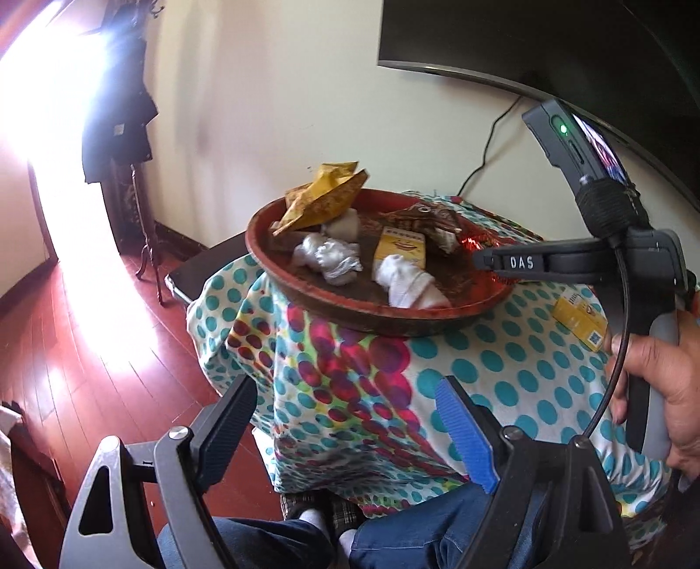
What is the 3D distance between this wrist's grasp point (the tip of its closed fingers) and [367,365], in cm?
8.8

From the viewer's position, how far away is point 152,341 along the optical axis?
89.8 cm

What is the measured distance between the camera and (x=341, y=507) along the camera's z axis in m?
0.492

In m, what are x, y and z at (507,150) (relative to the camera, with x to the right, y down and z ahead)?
(0.356, -0.330, 0.440)

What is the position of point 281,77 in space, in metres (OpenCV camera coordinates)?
(-0.197, -0.700, 0.603)

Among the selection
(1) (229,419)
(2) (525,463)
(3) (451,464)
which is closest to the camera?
(2) (525,463)

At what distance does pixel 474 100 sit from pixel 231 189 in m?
0.955

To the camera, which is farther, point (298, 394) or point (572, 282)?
point (298, 394)

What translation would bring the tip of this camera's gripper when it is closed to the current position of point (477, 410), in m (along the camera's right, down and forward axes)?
(0.049, 0.005, -0.047)

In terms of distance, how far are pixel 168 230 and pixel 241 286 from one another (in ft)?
5.291

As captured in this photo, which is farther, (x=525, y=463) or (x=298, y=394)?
(x=298, y=394)

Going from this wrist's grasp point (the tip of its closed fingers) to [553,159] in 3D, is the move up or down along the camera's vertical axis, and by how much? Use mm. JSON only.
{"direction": "up", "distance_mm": 107}

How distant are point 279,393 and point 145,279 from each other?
140.1 centimetres

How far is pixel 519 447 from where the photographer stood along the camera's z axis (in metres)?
0.060

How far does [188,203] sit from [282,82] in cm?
93.2

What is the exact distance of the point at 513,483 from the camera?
47 mm

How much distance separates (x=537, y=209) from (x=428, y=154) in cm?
28.9

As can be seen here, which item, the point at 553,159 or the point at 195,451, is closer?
the point at 195,451

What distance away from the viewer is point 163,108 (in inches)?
37.79

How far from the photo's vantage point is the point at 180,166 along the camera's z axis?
111.7cm

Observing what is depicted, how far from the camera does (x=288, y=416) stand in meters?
0.318

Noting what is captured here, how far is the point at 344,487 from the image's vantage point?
486 mm

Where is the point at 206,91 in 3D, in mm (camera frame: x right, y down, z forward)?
(-595, -899, 768)

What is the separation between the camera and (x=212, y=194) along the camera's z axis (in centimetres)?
107.5

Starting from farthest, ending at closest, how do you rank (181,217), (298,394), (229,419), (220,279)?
1. (181,217)
2. (220,279)
3. (298,394)
4. (229,419)

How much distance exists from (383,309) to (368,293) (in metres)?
0.077

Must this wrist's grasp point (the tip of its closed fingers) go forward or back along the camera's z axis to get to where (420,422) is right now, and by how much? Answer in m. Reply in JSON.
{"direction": "forward", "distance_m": 0.067}
